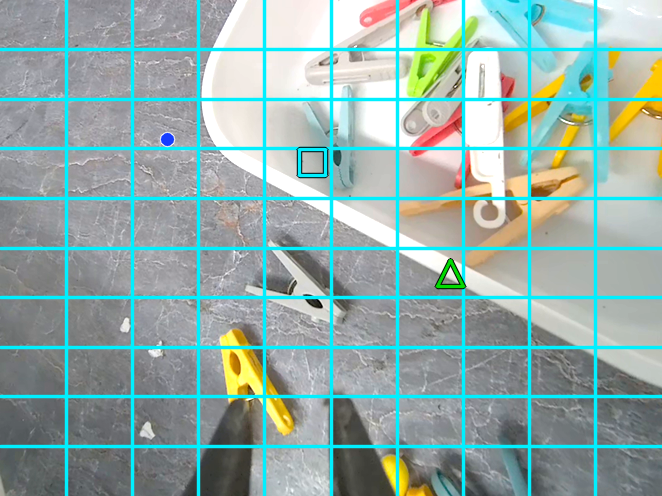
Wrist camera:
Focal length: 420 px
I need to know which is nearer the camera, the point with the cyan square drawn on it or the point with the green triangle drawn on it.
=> The point with the green triangle drawn on it
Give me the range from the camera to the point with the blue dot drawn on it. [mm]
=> 281 mm
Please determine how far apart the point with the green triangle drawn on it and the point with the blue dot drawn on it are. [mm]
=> 219 mm
